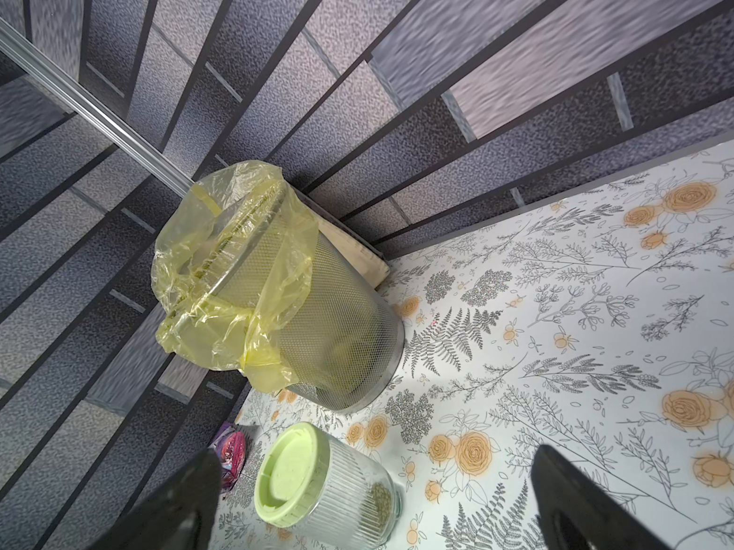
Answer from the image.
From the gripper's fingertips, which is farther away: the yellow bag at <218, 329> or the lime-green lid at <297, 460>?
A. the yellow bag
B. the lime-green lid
A
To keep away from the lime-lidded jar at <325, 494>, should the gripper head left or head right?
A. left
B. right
B
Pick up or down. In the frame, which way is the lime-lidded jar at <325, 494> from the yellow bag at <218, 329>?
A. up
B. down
B
